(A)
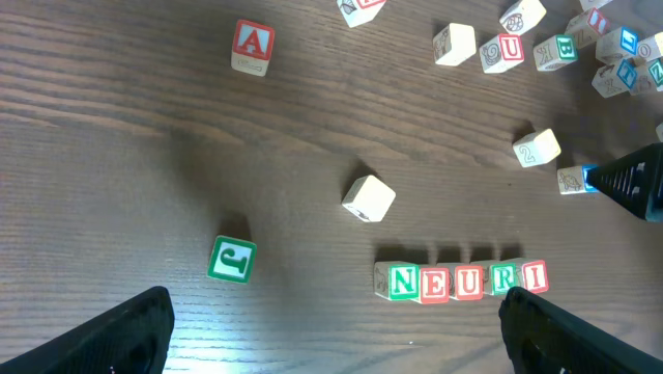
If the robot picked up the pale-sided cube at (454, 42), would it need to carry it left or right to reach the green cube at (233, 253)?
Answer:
Left
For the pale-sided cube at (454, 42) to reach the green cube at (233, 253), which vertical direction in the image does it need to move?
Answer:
Down
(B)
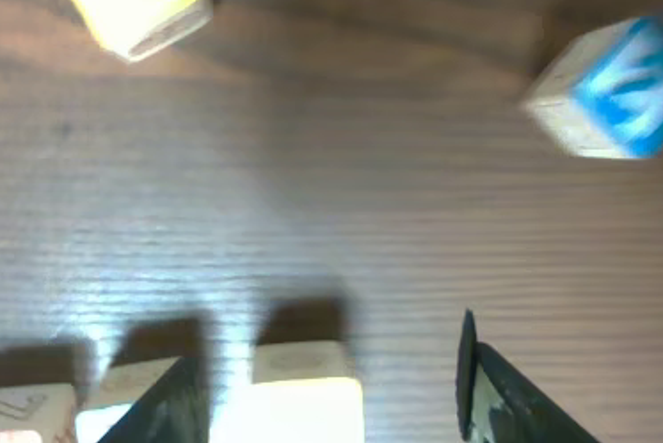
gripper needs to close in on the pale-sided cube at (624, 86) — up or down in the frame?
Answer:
Up
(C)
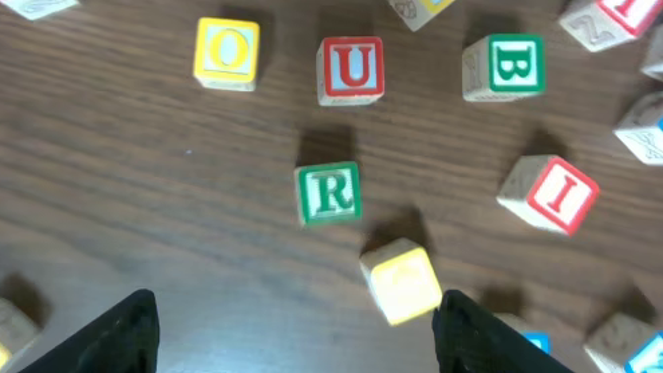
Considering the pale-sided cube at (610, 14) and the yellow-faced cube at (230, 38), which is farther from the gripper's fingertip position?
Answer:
The pale-sided cube
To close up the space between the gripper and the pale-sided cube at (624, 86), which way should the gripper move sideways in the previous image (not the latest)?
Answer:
Right
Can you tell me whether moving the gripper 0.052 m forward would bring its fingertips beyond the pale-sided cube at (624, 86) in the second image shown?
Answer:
No
